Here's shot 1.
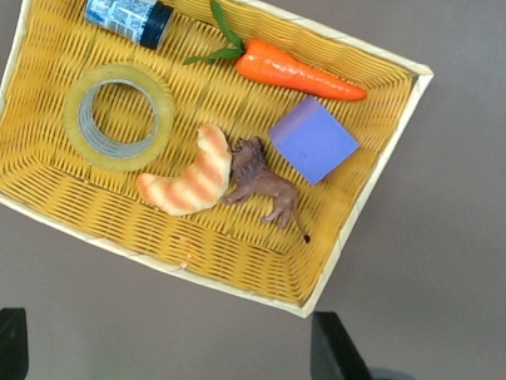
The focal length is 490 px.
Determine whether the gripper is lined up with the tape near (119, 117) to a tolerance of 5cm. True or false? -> false
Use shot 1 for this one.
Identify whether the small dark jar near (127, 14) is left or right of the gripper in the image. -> left
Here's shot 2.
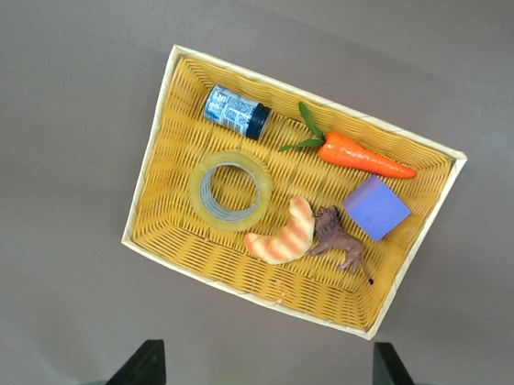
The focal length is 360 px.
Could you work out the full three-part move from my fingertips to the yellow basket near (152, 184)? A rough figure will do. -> 18cm to the left, then 7cm up, then 34cm forward
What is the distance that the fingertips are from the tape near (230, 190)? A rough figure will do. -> about 39cm
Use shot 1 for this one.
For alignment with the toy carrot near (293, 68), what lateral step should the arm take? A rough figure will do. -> 10cm to the right
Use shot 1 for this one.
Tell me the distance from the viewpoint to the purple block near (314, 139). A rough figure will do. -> about 48cm
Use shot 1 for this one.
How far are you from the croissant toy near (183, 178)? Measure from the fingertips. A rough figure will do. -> about 37cm
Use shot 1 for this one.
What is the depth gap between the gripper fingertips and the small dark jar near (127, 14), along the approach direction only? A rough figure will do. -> about 32cm
